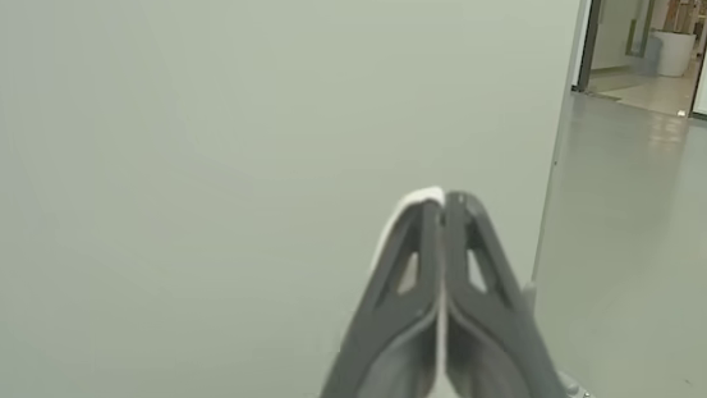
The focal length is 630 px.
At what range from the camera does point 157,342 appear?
0.730 meters

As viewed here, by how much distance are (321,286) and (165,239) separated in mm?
248

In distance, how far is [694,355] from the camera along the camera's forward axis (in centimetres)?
165.3

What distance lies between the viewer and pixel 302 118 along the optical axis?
748mm

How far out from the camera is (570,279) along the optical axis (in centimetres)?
201.2

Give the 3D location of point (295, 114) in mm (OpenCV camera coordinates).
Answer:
(-65, -102, 741)

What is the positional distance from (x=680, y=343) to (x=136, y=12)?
1709 mm

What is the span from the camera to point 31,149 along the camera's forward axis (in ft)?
1.877

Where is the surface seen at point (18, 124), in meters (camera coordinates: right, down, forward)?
(-0.285, -0.065, 0.559)

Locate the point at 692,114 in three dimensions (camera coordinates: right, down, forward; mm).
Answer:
(2585, -649, 4438)

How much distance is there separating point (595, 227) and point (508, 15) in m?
1.720

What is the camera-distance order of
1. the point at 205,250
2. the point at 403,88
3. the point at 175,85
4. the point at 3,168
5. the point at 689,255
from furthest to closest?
the point at 689,255, the point at 403,88, the point at 205,250, the point at 175,85, the point at 3,168

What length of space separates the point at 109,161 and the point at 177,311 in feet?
0.655

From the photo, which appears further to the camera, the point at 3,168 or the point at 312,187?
the point at 312,187

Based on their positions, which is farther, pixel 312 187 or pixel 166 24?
pixel 312 187

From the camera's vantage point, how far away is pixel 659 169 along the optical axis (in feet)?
10.442

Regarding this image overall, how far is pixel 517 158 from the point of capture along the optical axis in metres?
1.072

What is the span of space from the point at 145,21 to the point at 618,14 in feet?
16.259

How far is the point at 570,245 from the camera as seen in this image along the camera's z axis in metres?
2.254

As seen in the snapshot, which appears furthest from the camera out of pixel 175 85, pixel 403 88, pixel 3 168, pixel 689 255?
pixel 689 255

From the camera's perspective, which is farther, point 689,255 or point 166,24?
point 689,255

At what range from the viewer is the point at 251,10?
660 mm

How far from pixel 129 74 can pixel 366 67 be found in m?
0.295
